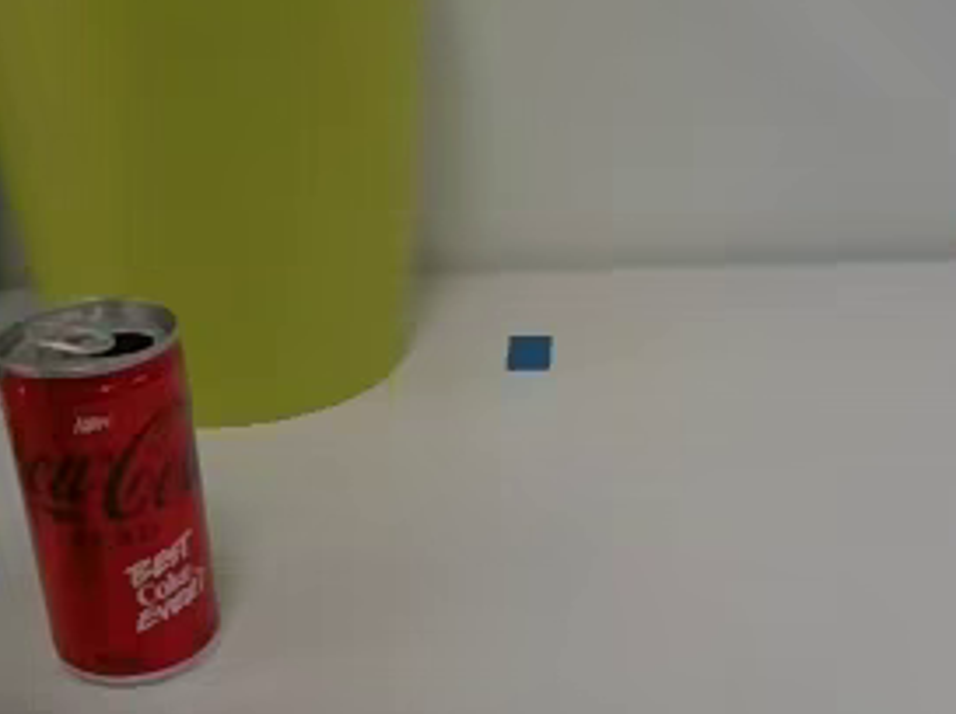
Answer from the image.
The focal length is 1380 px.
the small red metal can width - 5 cm
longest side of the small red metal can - 11 cm
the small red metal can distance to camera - 38 cm
